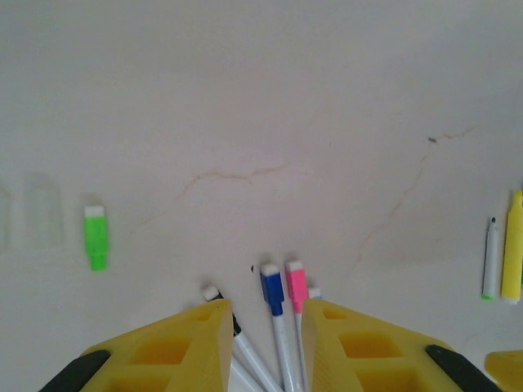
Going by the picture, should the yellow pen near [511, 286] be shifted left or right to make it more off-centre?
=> right
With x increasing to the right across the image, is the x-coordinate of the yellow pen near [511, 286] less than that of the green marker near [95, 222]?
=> no
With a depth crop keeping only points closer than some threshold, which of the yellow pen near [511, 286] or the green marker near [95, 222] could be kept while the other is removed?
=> the green marker
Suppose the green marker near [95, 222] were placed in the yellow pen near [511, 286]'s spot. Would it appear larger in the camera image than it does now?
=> no
